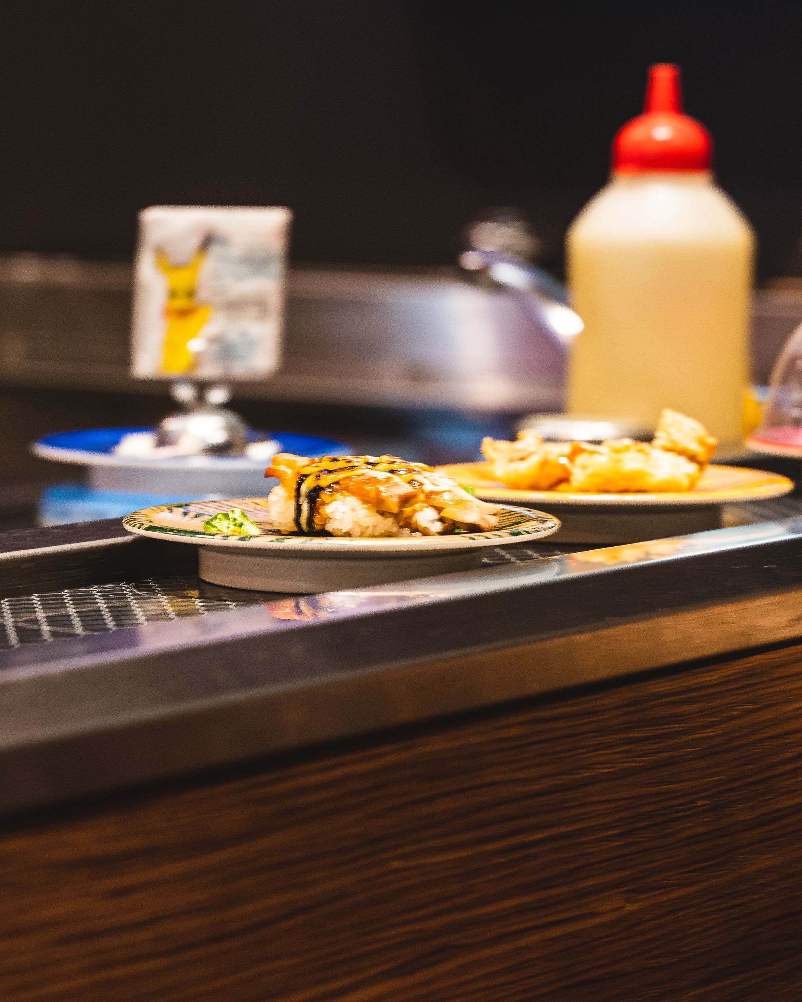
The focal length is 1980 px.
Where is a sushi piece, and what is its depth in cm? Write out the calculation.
Pixel: (371, 499)
Opposite edges: (273, 489), (499, 511)
Size in pixels = √((499 − 273)² + (511 − 489)²) = 227 px
Physical size ≈ 8.0 cm
Distance = focal length × physical size / size in pixels = 1980 × 8.0 / 227 = 69.8 cm
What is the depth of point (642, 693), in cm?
68.5
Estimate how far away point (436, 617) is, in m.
0.657
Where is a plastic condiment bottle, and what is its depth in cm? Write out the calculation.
Pixel: (663, 277)
Opposite edges: (654, 422), (660, 64)
Size in pixels = √((660 − 654)² + (422 − 64)²) = 358 px
Physical size ≈ 18.4 cm
Distance = focal length × physical size / size in pixels = 1980 × 18.4 / 358 = 101.8 cm
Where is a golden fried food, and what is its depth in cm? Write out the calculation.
Pixel: (606, 461)
Opposite edges: (492, 467), (711, 455)
Size in pixels = √((711 − 492)² + (467 − 455)²) = 219 px
Physical size ≈ 8.8 cm
Distance = focal length × physical size / size in pixels = 1980 × 8.8 / 219 = 79.6 cm
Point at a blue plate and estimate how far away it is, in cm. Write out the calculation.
Pixel: (114, 435)
Opposite edges: (39, 441), (346, 447)
Size in pixels = √((346 − 39)² + (447 − 441)²) = 307 px
Physical size ≈ 15.3 cm
Distance = focal length × physical size / size in pixels = 1980 × 15.3 / 307 = 98.7 cm
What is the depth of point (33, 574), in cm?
70.9
